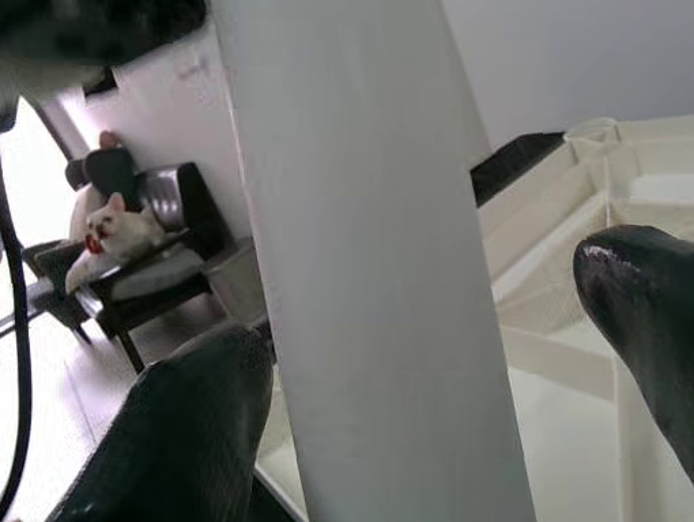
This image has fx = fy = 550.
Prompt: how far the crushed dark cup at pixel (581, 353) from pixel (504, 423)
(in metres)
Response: This image doesn't seem to have a crushed dark cup in it.

Prompt: Find a leg. Give the pixel, then the depth in metres.
Response: (369, 275), 0.083 m

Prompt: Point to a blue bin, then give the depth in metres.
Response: This photo doesn't show any blue bin.

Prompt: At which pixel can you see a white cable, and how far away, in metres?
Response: I don't see the white cable anywhere in the frame.

